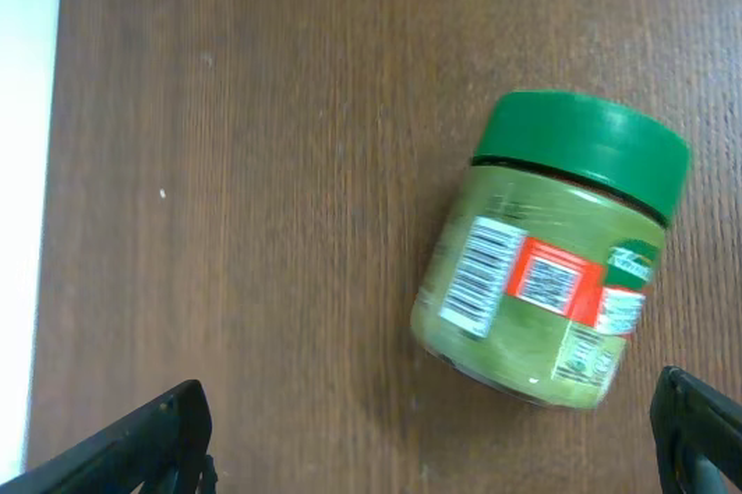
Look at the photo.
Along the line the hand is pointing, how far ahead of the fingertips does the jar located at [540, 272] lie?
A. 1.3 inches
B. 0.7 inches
A.
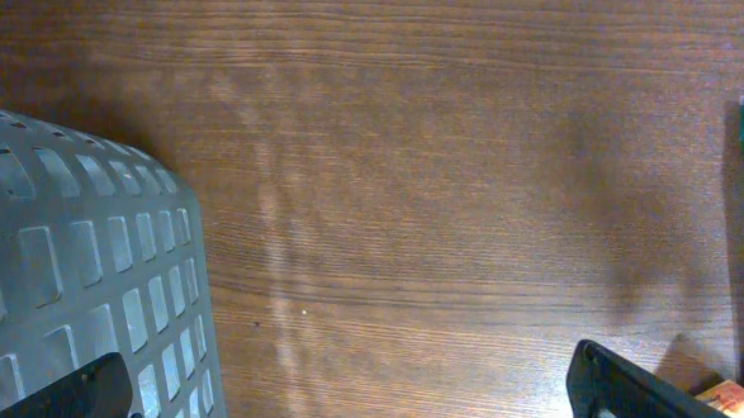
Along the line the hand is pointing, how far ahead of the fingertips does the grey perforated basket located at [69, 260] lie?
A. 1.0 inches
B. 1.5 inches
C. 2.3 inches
C.
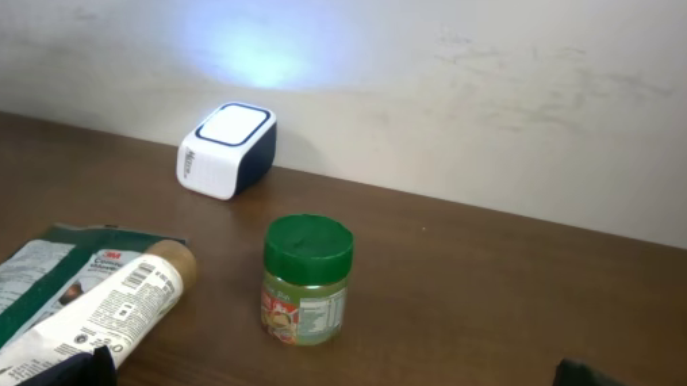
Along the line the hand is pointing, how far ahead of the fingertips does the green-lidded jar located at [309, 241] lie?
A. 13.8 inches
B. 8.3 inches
B.
